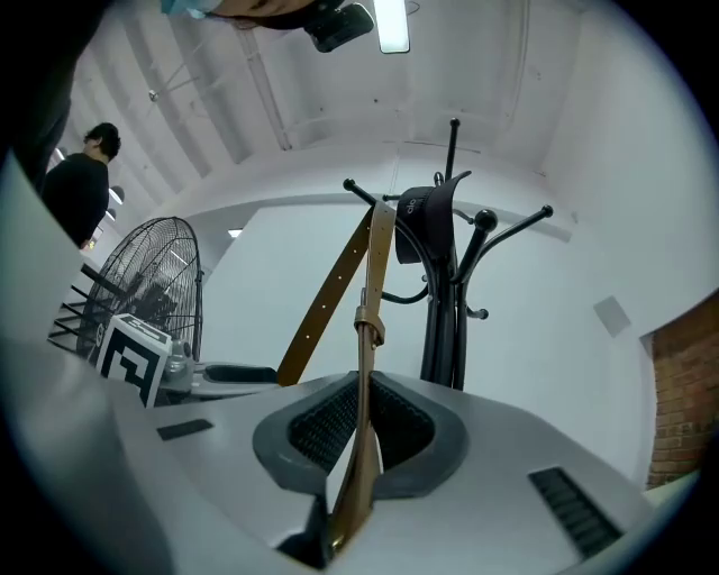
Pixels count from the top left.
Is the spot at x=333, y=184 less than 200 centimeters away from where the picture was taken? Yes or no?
Yes
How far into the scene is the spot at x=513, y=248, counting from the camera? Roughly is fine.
69 centimeters
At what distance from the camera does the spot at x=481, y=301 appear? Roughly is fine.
59 centimeters
